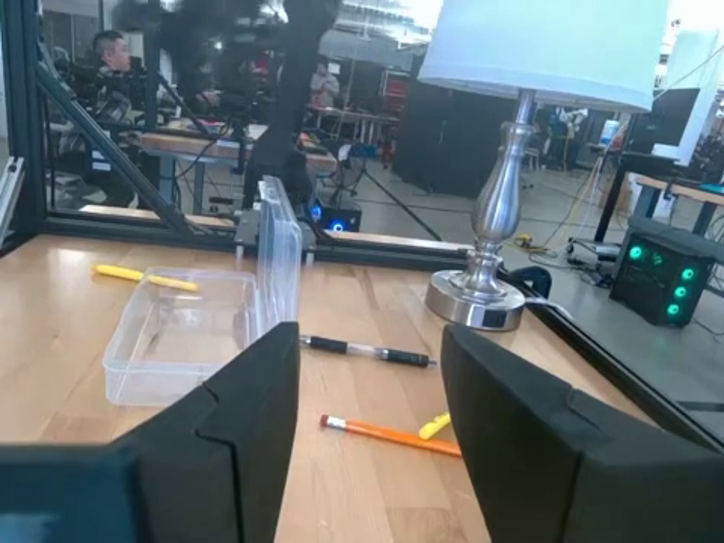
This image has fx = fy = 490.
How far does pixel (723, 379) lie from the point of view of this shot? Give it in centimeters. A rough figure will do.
That's 263 centimeters.

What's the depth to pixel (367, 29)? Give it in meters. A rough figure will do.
Around 3.86 meters.

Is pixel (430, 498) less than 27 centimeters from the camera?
No.

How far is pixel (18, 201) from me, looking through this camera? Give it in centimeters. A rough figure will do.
Estimated at 65 centimeters.

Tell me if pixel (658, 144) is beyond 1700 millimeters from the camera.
Yes.

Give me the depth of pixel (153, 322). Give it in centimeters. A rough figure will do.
About 50 centimeters.

